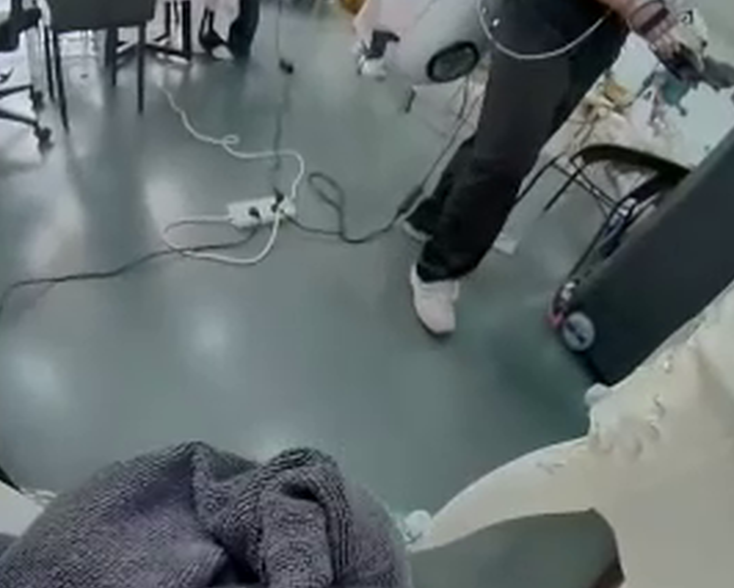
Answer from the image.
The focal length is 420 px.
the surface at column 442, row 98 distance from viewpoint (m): 2.92
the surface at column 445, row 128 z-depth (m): 2.55
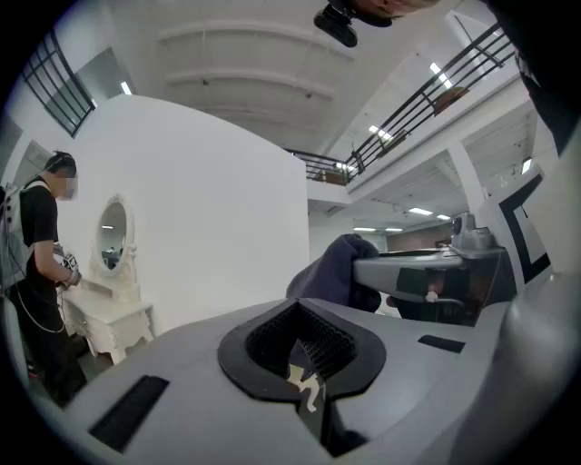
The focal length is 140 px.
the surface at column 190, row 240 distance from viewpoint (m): 0.87
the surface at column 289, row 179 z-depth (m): 1.19
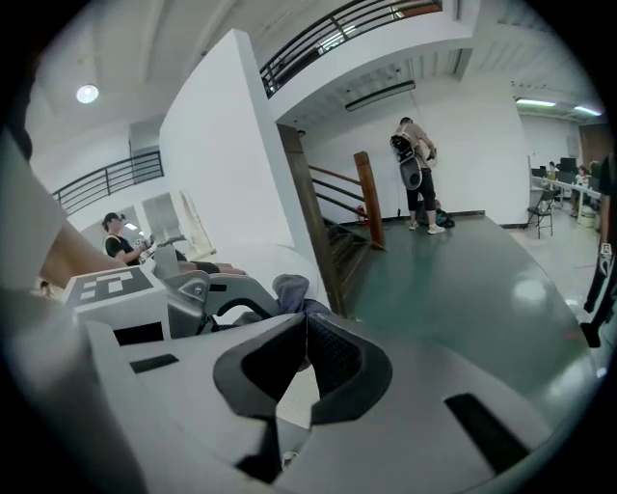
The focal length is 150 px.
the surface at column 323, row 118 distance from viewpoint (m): 2.54
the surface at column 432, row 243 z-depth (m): 1.55
